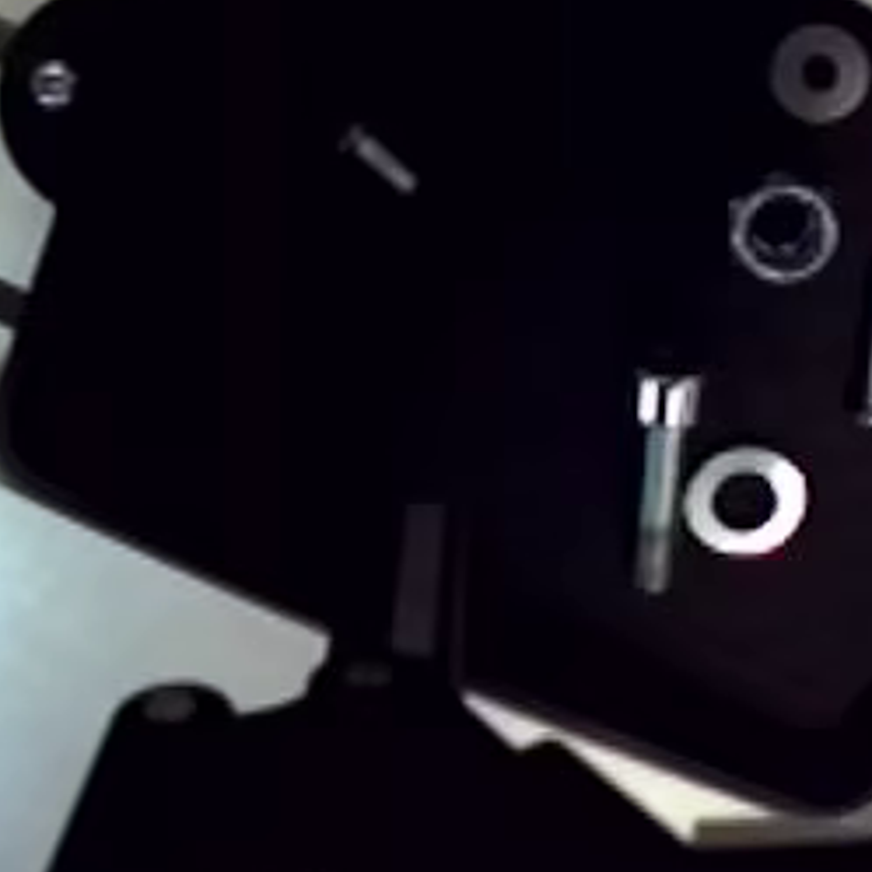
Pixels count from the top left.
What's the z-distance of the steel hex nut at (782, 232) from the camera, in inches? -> It's about 9.3 inches away.
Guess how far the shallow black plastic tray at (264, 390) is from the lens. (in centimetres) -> I'd estimate 25.4 centimetres.
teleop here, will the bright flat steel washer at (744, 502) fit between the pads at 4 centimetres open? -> yes
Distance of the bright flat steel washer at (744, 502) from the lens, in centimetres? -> Its depth is about 25.9 centimetres.
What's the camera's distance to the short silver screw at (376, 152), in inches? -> It's 9.2 inches away.
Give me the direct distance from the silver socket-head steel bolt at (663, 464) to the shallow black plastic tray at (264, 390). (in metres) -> Best guess: 0.077 metres.
